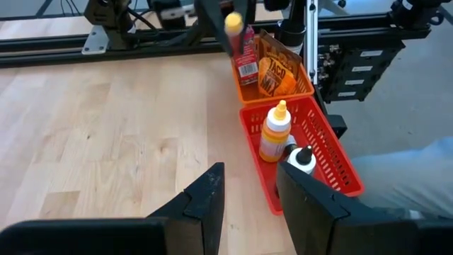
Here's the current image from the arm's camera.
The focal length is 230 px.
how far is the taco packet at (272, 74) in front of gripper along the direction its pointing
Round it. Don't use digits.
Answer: twenty-six centimetres
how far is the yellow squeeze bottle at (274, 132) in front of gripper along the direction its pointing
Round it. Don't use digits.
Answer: sixteen centimetres
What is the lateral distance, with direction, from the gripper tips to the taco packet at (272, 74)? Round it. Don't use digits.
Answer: right: six centimetres
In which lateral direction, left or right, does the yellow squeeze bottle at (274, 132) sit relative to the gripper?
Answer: right
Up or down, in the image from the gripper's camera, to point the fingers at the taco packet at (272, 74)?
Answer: up
